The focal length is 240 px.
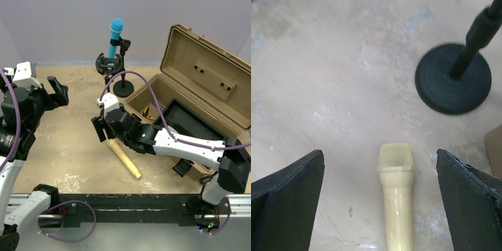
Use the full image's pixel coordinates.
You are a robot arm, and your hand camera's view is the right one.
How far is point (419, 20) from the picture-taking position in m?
0.374

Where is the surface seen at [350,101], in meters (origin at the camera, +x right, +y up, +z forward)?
(-0.040, 0.036, 0.354)

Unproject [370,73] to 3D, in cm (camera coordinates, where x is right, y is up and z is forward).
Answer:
(-0.8, 7.9, 36.1)

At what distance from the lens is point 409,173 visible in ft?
0.940

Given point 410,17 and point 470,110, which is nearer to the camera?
point 470,110

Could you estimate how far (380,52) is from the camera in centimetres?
36.7

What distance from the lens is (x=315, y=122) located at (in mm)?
350

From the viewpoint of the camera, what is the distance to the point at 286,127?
352 millimetres

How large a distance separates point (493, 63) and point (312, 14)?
29.8cm

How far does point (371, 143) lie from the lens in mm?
339

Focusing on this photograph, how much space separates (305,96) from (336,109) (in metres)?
0.053

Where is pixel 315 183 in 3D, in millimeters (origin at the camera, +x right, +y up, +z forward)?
(-33, -32, 129)

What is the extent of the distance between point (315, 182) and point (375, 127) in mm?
219

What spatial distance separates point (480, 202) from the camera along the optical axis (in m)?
0.085

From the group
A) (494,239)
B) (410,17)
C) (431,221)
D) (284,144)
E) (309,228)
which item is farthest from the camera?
(410,17)

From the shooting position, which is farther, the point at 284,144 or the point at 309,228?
the point at 284,144

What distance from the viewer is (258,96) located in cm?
36.4

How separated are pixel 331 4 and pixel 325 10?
0.050ft

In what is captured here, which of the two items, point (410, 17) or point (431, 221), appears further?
point (410, 17)

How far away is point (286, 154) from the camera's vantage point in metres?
0.343

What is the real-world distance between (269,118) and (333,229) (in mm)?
186

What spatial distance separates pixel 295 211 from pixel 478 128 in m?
0.298

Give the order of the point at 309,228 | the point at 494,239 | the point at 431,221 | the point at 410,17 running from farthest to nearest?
the point at 410,17, the point at 431,221, the point at 309,228, the point at 494,239
